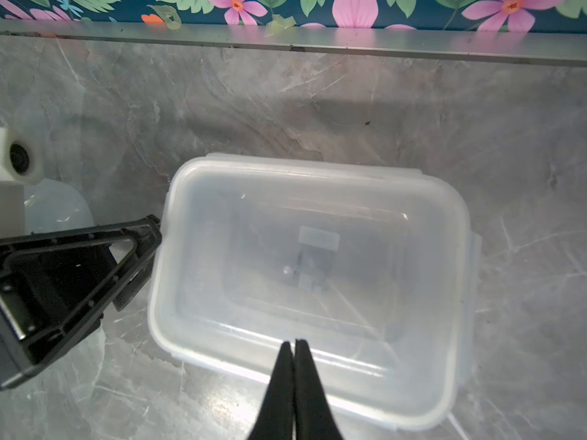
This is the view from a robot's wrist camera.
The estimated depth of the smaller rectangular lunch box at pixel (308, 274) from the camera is 0.212 metres.
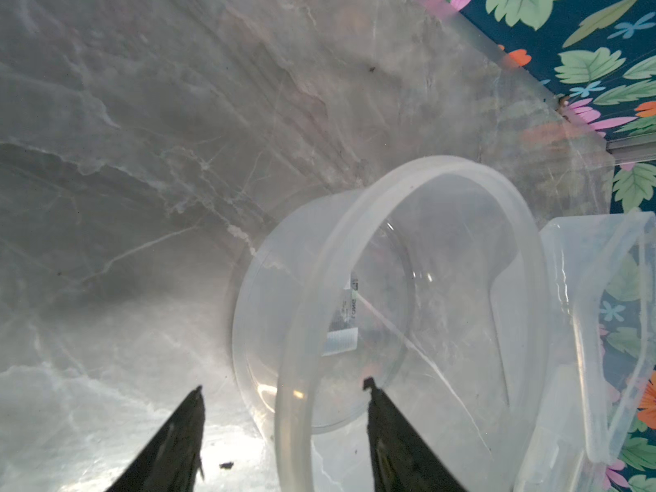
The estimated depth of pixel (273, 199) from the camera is 0.148 metres.
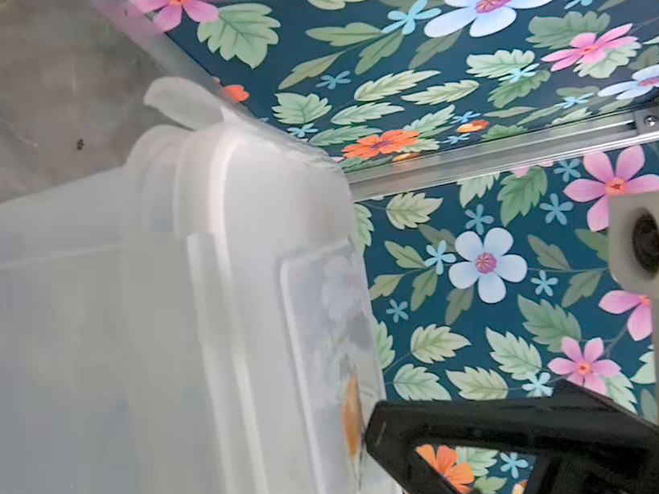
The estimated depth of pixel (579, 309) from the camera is 0.694 metres.
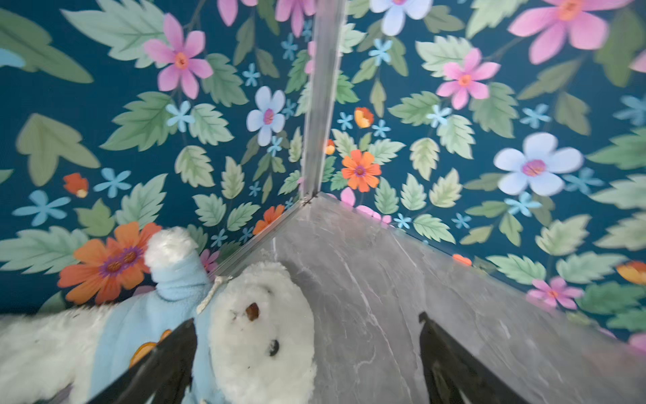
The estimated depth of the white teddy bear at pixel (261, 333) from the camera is 0.204 metres.
